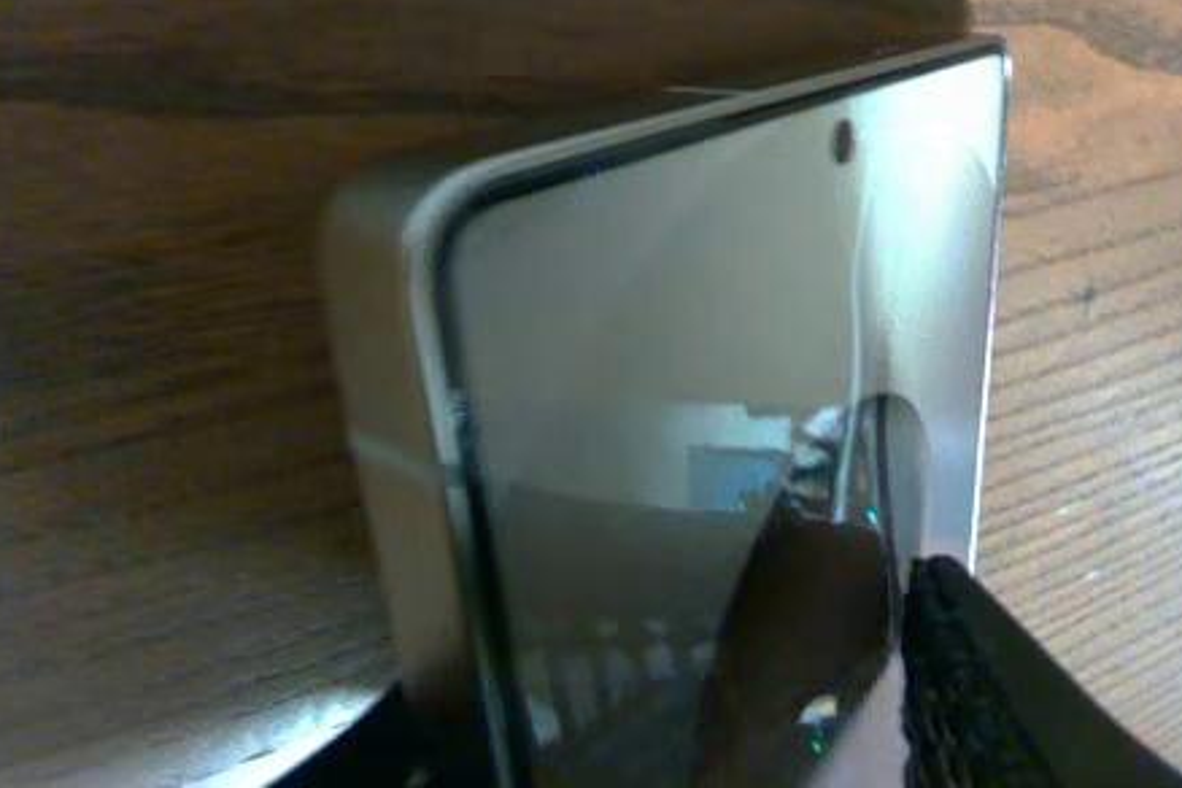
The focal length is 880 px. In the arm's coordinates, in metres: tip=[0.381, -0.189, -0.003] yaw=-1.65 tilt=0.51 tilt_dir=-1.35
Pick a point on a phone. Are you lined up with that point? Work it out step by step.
Phone: pixel (659, 300)
Going straight down, the gripper lands at: (703, 612)
Offset right in the image ≈ -0.011 m
Offset up in the image ≈ 0.041 m
Image right, in the arm's axes = (cos(yaw), sin(yaw)) = (cos(-1.65), sin(-1.65)) = (-0.079, -0.997)
Image up, in the arm's axes = (-sin(yaw), cos(yaw)) = (0.997, -0.079)
Move = offset right × image right + offset up × image up = -0.011 × (-0.079, -0.997) + 0.041 × (0.997, -0.079) = (0.042, 0.008) m
Target = tip + move = (0.381, -0.189) + (0.042, 0.008) = (0.423, -0.181) m
Length of the move = √(0.042² + 0.008²) = 0.043 m
Lined up (within 0.02 m)? 0.043 ≥ 0.02, so no
